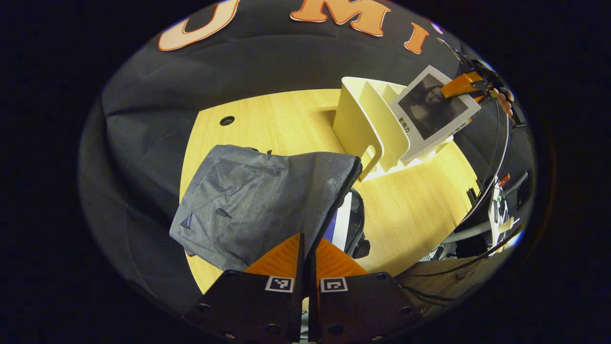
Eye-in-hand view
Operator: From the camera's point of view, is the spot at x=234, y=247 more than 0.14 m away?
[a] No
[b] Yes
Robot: [b] Yes
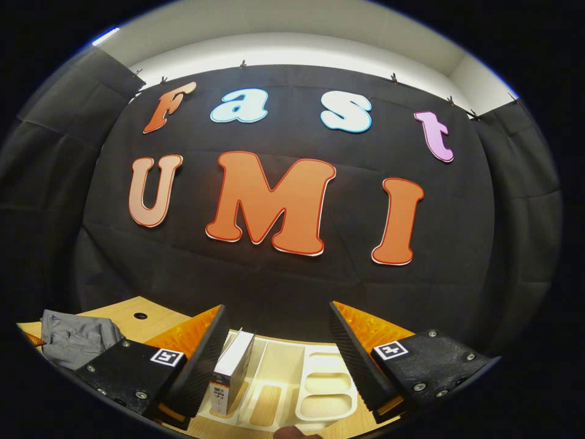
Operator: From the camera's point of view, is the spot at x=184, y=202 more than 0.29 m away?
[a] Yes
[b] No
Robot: [a] Yes
